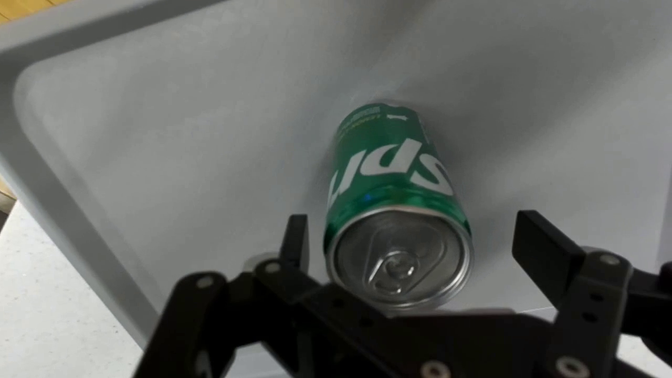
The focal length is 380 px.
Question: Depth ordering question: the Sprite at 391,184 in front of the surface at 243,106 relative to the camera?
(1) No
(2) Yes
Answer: 2

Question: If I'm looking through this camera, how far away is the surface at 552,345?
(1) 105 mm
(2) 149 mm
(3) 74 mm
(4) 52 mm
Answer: 3

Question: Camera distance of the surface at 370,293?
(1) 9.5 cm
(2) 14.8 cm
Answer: 2

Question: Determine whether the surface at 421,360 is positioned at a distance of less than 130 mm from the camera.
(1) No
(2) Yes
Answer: 2

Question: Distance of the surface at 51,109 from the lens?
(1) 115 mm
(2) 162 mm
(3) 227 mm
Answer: 3

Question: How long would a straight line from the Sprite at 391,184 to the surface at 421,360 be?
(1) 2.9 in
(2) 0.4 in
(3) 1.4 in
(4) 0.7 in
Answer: 1

